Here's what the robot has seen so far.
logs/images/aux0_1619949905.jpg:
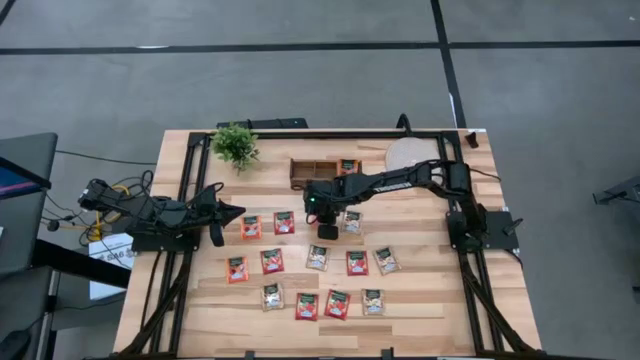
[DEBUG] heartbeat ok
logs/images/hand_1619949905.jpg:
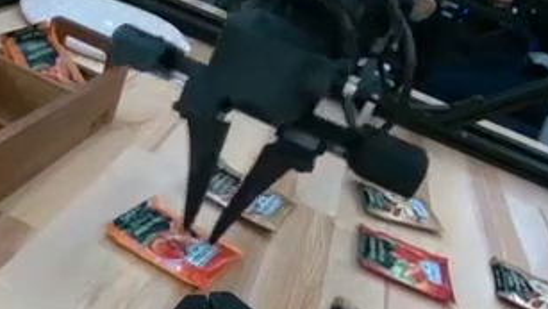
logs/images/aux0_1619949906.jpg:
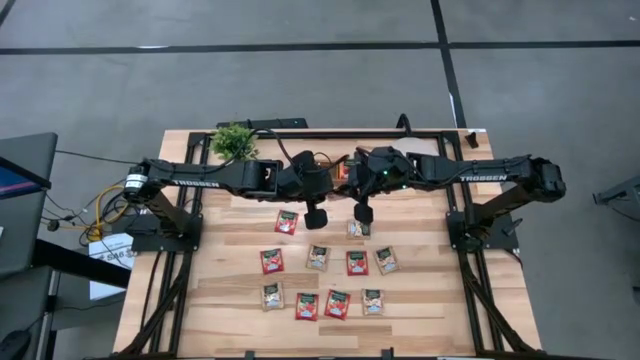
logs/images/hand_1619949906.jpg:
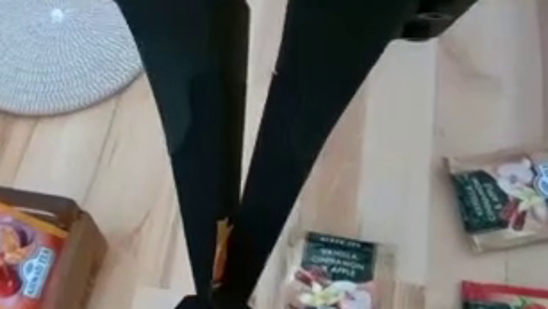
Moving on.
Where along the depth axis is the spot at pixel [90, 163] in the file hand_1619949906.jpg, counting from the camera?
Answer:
415 millimetres
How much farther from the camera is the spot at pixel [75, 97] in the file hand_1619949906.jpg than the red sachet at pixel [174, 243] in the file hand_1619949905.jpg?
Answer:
72 millimetres
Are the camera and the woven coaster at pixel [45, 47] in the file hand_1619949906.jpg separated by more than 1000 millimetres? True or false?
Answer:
false
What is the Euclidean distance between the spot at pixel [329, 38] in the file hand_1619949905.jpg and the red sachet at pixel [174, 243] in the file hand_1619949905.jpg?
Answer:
159 millimetres
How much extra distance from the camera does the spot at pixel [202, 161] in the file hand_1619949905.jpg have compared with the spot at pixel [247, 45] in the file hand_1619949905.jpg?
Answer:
56 millimetres
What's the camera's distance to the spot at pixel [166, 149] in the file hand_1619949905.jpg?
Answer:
477 millimetres
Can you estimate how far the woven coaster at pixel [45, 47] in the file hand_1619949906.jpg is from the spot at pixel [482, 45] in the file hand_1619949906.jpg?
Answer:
334 millimetres
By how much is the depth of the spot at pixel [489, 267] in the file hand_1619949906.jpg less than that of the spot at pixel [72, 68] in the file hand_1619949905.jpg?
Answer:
73 millimetres
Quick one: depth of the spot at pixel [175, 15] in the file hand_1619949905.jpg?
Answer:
772 millimetres
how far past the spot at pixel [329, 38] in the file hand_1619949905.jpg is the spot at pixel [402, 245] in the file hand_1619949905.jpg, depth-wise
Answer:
185 millimetres
